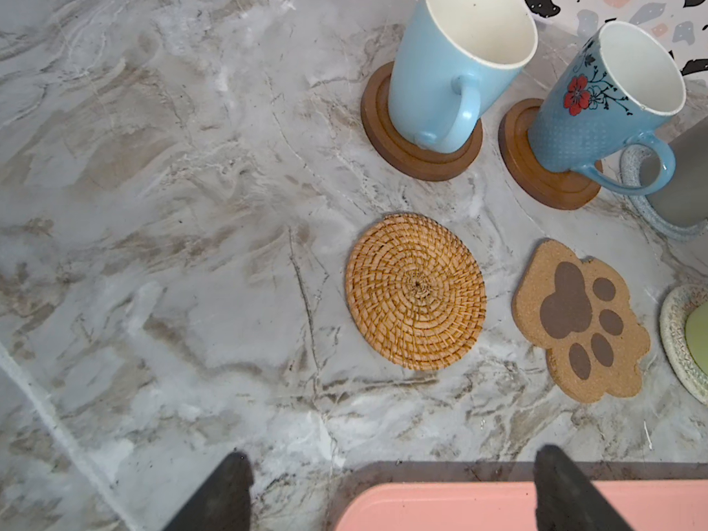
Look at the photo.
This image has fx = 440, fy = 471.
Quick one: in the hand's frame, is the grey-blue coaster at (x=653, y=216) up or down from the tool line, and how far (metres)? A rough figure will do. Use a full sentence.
For the arm to point straight at the grey-blue coaster at (x=653, y=216), its up/down shift in the end effector's frame is 0.10 metres down.

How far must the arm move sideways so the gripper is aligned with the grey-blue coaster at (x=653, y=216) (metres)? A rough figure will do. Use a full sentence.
Compared with the fingertips, the grey-blue coaster at (x=653, y=216) sits off to the side by 0.26 metres right.

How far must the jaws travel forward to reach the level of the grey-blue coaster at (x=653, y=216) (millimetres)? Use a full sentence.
The grey-blue coaster at (x=653, y=216) lies ahead of the gripper tips, along the gripper axis, by 322 millimetres.

